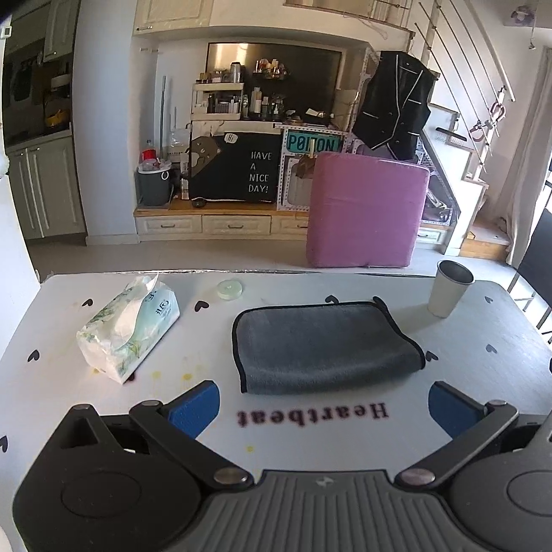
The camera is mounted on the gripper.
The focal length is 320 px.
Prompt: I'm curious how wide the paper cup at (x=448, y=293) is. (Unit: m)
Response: 0.067 m

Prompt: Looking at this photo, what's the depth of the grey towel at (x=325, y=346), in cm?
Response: 52.1 cm

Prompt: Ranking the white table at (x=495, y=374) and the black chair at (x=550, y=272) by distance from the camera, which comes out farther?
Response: the black chair

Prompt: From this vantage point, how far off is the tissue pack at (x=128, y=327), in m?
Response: 0.406 m

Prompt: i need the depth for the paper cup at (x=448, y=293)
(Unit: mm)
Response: 603 mm

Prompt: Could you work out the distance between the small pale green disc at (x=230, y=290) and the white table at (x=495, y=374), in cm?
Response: 54.0 cm

